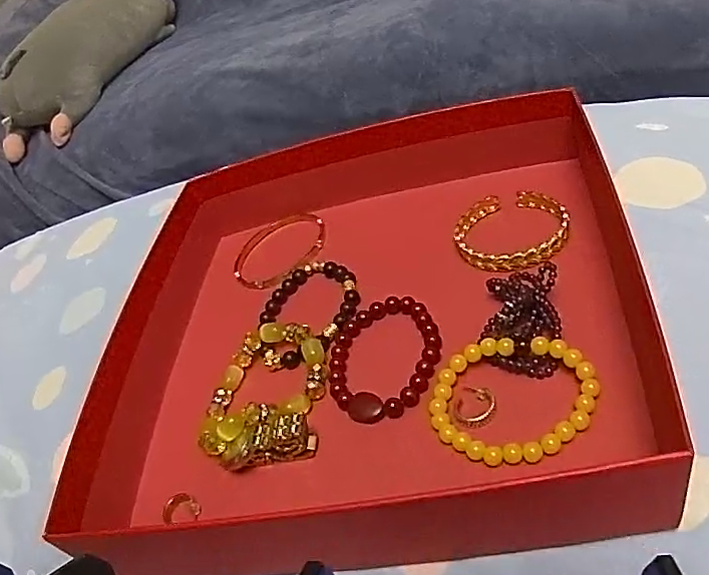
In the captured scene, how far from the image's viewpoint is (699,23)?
26.14 inches

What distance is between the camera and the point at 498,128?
0.341m

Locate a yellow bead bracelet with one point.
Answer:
(515, 399)

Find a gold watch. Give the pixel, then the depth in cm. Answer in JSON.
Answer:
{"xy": [265, 439], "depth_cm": 25.6}

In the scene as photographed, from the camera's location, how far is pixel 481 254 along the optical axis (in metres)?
0.297

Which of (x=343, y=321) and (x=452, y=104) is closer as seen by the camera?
(x=343, y=321)

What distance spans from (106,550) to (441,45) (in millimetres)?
739

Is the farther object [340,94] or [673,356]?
[340,94]

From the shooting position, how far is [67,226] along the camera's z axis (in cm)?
57.3

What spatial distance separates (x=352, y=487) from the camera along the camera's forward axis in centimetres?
23.7

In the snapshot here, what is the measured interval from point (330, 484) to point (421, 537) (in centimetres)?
6.4

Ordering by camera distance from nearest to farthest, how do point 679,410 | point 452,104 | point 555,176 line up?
point 679,410 → point 555,176 → point 452,104

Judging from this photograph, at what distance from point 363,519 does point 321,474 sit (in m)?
0.072

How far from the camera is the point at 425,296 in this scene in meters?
0.303

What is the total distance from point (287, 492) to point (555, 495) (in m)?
0.123

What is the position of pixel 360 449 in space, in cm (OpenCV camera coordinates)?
(0.2, 6.6, 24.9)

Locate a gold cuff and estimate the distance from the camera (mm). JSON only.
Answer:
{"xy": [510, 228], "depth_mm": 318}

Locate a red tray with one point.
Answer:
[616,230]

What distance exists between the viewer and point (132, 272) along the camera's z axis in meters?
0.440

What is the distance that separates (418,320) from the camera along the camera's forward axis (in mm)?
285

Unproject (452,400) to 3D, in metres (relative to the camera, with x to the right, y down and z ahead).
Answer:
(0.040, 0.046, 0.249)

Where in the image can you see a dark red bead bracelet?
(385, 359)
